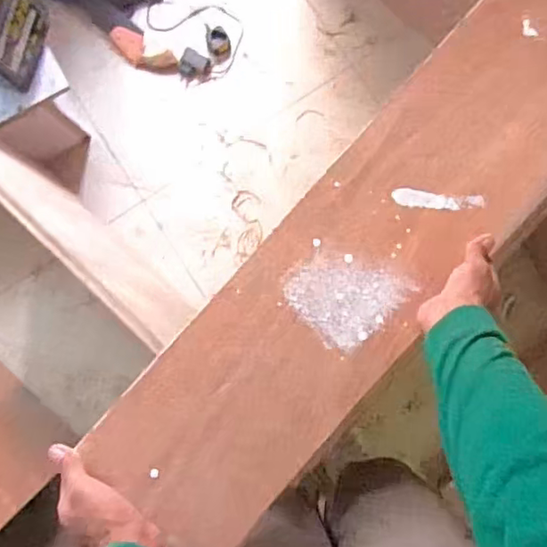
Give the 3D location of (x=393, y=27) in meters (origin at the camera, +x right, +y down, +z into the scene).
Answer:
(0.299, -0.618, 1.467)

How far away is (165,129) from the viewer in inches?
55.39

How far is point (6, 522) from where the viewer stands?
1180 mm

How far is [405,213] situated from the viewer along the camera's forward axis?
2.259 feet

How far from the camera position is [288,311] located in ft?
2.191

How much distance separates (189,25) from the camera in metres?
1.409

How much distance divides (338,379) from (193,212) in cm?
82.2

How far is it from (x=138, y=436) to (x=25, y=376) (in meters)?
0.852

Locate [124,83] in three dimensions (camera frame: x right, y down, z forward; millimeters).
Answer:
(-367, -467, 1412)

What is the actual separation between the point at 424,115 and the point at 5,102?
2.580ft

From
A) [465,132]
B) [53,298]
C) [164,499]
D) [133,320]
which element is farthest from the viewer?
[53,298]

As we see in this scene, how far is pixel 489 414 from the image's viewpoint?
451 mm

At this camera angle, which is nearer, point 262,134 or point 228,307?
point 228,307

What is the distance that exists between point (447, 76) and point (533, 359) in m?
0.952

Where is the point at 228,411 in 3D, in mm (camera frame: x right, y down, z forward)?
(-51, 154, 655)

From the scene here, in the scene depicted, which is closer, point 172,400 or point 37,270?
point 172,400

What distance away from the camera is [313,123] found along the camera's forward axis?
143.2 centimetres

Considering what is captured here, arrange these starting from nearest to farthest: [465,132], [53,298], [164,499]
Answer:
[164,499]
[465,132]
[53,298]

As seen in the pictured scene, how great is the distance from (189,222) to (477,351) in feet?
3.195

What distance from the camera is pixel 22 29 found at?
1032 mm

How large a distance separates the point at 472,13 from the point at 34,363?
1.185m

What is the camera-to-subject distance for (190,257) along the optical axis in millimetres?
1384
